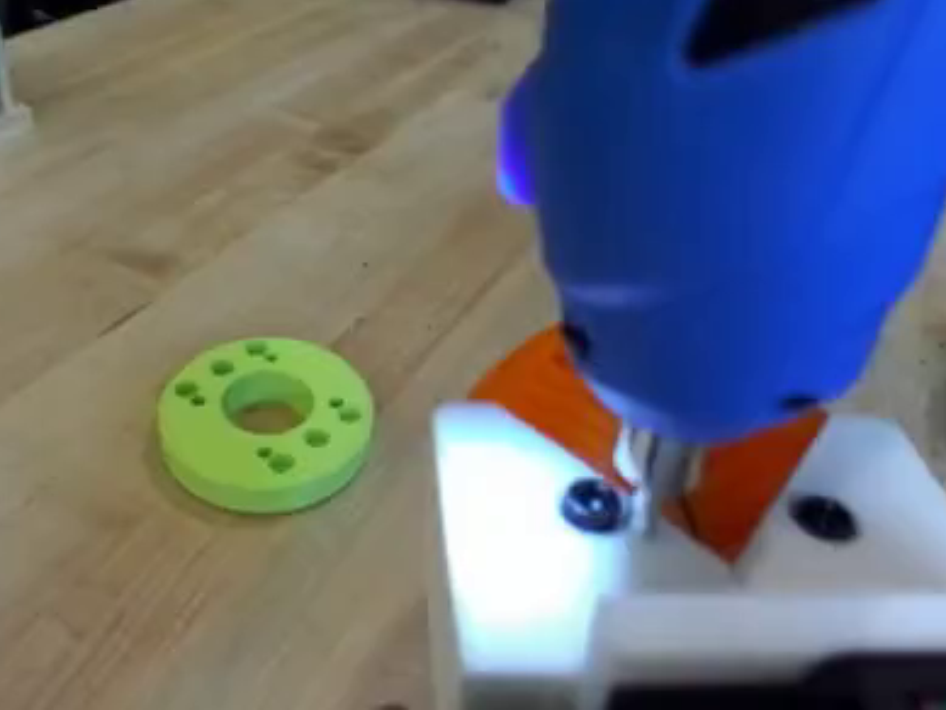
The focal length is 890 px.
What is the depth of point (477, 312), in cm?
46.4
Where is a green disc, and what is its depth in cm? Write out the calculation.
Pixel: (254, 470)
Endpoints: (159, 425), (373, 425)
Apparent size = 373 - 159 = 214 px
True size ≈ 8.6 cm
Depth = focal length * true size / apparent size = 890 * 8.6 / 214 = 35.8 cm
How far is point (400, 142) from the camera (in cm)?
61.1
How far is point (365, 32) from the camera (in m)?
0.771
